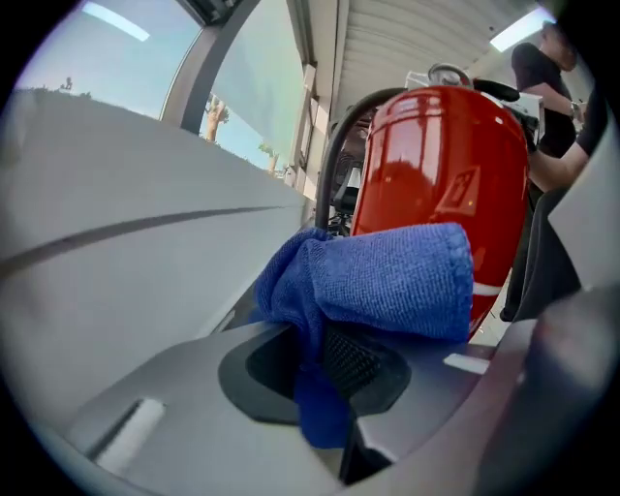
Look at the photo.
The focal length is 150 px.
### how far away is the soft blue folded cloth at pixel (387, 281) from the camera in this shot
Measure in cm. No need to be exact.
6 centimeters

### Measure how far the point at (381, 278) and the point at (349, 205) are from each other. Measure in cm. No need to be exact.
111 centimeters

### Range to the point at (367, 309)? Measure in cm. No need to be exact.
6 centimeters

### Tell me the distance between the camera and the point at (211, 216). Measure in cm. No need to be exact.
19 centimeters

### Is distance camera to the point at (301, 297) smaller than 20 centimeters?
yes

